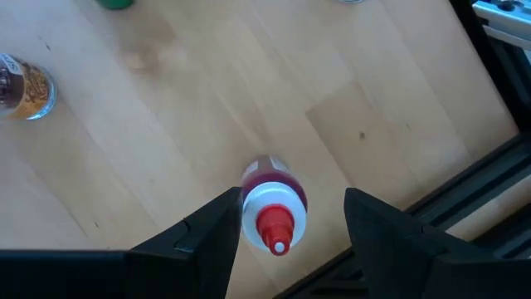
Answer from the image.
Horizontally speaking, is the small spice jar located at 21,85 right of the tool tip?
no
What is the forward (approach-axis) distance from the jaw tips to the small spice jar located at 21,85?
6.8 centimeters
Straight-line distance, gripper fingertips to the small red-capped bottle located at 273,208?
1.0 centimeters
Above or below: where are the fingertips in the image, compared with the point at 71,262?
above
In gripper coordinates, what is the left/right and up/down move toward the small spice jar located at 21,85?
left by 16.0 centimeters; up by 3.8 centimeters
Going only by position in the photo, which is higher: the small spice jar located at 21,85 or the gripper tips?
the small spice jar located at 21,85
